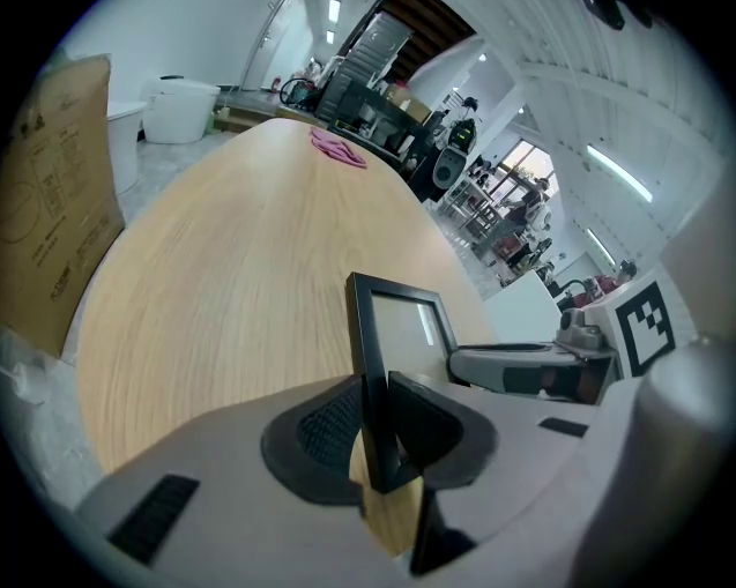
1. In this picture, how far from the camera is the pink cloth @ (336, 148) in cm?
36.1 centimetres
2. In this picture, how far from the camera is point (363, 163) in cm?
40.9 centimetres
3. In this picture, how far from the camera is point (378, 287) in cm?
14.0 centimetres
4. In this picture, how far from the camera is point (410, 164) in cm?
221.8 centimetres
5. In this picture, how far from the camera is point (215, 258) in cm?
10.3 centimetres
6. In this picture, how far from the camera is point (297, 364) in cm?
9.8 centimetres
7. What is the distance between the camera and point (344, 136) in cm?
147.6 centimetres
